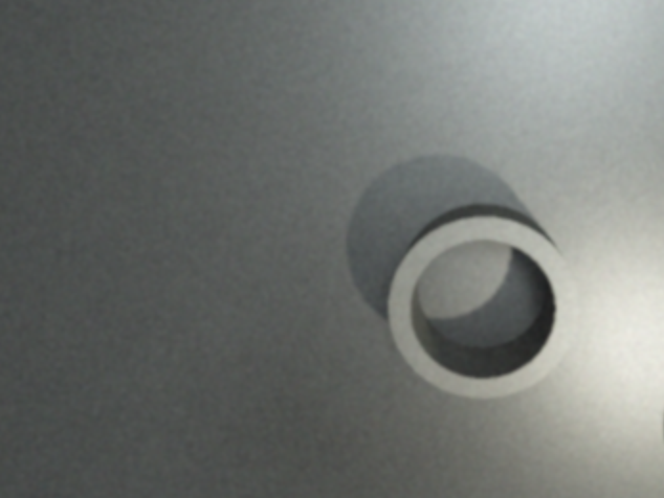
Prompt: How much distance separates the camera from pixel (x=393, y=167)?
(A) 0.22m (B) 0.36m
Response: B

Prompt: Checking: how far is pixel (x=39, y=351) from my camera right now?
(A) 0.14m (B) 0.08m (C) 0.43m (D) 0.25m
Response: C

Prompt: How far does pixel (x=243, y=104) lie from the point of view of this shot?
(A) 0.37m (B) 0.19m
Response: A

